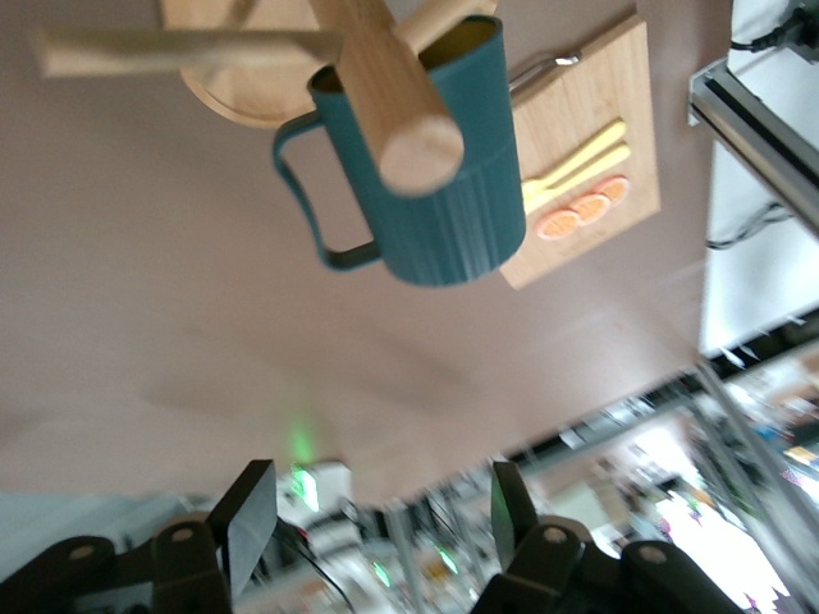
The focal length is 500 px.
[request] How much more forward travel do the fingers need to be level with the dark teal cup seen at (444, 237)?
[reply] Around 3.6cm forward.
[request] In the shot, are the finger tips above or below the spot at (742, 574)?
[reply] In the shot, the finger tips are above the spot at (742, 574).
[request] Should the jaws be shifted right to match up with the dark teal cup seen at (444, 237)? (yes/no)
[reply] Yes
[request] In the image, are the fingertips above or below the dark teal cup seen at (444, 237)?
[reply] In the image, the fingertips are below the dark teal cup seen at (444, 237).
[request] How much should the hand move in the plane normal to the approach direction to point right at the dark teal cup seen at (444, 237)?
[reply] Shift 2.2cm right and 8.9cm up.
